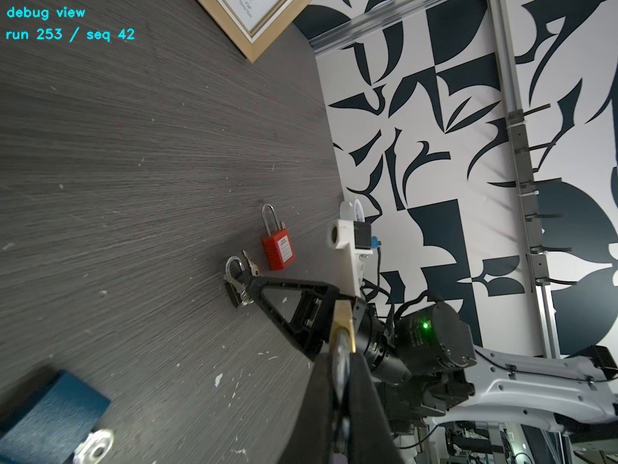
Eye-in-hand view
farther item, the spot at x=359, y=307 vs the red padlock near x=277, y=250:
red padlock near x=277, y=250
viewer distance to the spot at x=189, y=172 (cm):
27.7
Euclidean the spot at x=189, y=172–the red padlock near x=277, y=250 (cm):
13.9
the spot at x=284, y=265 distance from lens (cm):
36.8
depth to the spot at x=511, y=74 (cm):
53.8
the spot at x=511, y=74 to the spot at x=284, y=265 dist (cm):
65.5
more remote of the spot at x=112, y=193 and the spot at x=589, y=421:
spot at x=589, y=421
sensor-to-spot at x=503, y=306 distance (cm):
64.8
